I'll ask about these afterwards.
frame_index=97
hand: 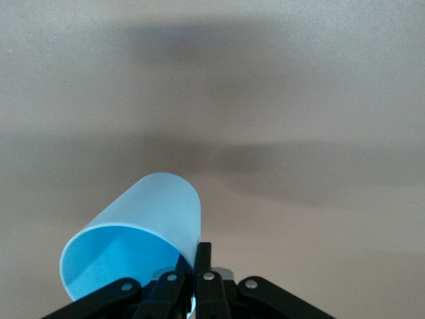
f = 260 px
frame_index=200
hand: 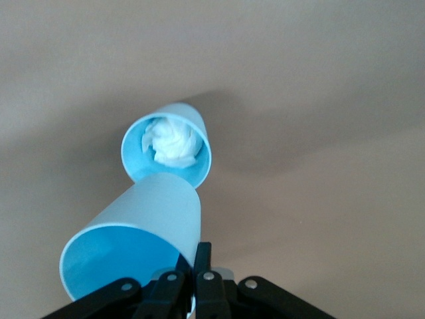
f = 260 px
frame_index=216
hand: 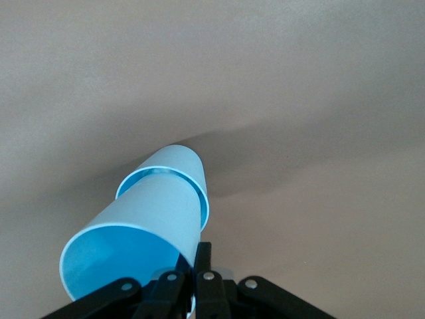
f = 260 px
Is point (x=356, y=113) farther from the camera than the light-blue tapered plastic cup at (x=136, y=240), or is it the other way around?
point (x=356, y=113)
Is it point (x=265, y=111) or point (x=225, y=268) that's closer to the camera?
point (x=265, y=111)
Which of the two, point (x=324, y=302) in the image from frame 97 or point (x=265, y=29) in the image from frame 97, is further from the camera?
point (x=324, y=302) in the image from frame 97
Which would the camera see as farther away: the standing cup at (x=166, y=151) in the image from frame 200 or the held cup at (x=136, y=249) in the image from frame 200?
the standing cup
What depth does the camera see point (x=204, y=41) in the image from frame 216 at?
approx. 0.237 m
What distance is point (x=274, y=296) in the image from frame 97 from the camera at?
approx. 0.101 m
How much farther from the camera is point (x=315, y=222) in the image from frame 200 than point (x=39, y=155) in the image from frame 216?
0.067 m
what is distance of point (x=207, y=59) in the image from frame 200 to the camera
approx. 0.261 m
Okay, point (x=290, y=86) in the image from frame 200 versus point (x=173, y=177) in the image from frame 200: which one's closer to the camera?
point (x=173, y=177) in the image from frame 200
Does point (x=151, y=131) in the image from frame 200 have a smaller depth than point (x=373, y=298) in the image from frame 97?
yes
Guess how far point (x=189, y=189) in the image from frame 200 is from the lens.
approx. 0.190 m
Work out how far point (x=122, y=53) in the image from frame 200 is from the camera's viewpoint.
approx. 0.257 m
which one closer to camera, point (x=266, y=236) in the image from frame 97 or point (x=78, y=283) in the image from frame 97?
point (x=78, y=283) in the image from frame 97
